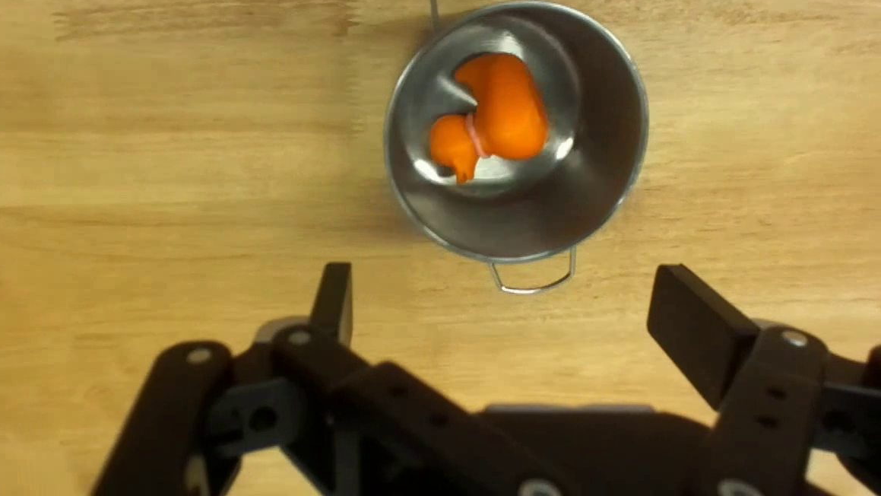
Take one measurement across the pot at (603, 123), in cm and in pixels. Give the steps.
Physical size ≈ 9.9 cm
Edges: (435, 240), (597, 23)
Size in pixels = √((597 − 435)² + (240 − 23)²) = 271 px
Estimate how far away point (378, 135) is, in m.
0.268
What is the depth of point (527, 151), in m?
0.238
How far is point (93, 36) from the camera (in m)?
0.251
